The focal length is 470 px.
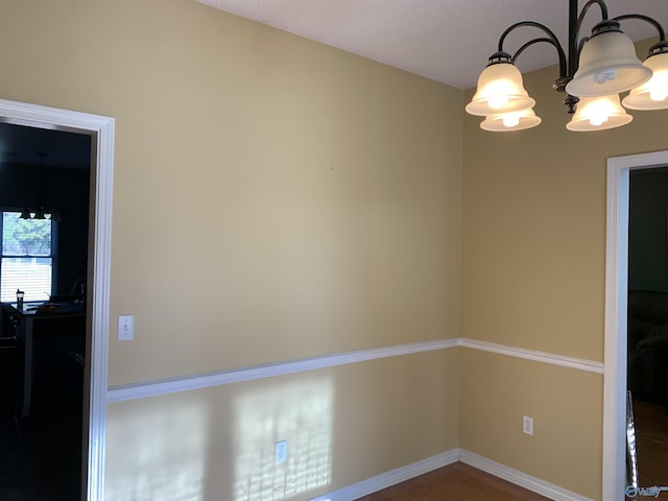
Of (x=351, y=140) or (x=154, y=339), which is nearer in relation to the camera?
(x=154, y=339)

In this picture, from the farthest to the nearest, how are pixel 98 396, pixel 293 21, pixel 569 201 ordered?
pixel 569 201, pixel 293 21, pixel 98 396

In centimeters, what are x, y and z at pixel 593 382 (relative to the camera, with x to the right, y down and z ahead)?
(156, 79, 283)

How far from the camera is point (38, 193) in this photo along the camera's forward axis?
6828mm

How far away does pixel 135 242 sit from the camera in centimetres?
214

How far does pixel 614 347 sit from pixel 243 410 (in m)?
2.14

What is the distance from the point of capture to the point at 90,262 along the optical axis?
210 centimetres

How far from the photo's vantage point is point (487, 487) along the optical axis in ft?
10.2

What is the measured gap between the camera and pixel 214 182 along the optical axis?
2.37 meters

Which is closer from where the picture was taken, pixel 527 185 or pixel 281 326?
pixel 281 326

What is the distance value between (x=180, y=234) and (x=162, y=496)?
4.06ft

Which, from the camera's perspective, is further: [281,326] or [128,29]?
[281,326]

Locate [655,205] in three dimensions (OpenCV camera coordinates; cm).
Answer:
(384, -54, 561)

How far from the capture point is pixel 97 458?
204 centimetres

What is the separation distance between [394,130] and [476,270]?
3.93 feet

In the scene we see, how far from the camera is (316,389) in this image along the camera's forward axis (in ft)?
9.10

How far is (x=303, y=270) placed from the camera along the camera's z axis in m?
2.71

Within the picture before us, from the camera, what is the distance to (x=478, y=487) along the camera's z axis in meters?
3.11

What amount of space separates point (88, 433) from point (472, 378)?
2.54 metres

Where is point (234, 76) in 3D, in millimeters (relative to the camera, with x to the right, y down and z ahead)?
(-513, -895, 2424)

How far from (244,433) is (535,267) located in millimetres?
2102

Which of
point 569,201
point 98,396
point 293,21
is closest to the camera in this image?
point 98,396

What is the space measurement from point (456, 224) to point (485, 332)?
2.68 ft
